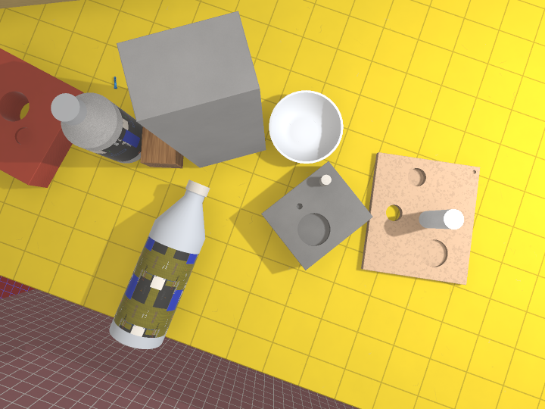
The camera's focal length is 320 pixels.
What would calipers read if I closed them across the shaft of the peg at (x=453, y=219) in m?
0.025
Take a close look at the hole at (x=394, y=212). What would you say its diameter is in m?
0.024
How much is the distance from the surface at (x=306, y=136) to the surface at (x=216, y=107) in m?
0.225
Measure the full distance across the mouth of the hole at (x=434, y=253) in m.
0.039
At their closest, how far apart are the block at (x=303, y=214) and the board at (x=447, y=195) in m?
0.006
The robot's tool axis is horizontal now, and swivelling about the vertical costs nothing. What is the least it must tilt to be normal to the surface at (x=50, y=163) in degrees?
0
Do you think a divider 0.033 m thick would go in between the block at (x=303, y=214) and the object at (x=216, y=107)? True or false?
True.
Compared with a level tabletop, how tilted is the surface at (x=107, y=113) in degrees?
54
